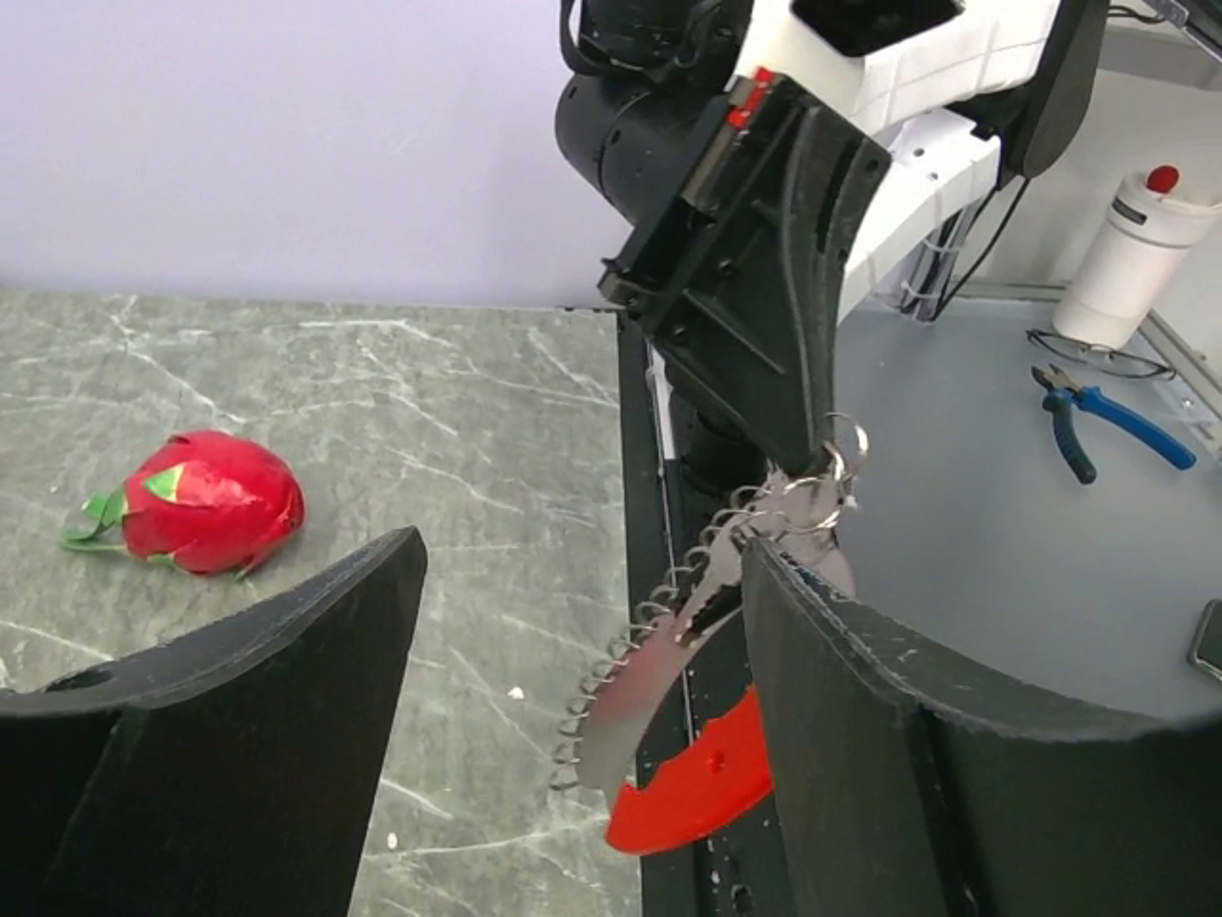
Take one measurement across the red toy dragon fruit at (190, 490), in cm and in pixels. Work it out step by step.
Real span ≈ 8.6 cm
Edge pixels: (176, 564), (203, 431)
Apparent span = √((203 - 176)² + (564 - 431)²) = 136 px
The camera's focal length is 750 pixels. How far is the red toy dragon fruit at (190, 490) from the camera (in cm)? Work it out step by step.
Distance = focal length · real span / apparent span = 750 · 8.6 / 136 = 47.4 cm
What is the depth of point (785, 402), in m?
0.253
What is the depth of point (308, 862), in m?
0.098
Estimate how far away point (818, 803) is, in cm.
9.6
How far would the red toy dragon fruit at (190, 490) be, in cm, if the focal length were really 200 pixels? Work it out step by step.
Distance = focal length · real span / apparent span = 200 · 8.6 / 136 = 12.6 cm
